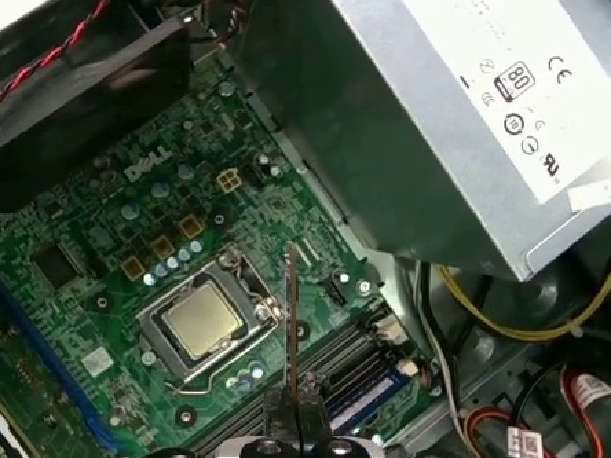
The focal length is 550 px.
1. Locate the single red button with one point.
not found
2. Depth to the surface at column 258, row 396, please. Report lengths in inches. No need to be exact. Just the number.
12
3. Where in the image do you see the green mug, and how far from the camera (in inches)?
not in the image
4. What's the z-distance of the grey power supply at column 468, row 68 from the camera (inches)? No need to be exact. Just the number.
6
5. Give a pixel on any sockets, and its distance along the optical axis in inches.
column 351, row 374, 12 inches
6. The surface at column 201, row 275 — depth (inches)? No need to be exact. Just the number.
11
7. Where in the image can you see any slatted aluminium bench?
not found
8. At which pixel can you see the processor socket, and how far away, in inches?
column 200, row 322, 11 inches
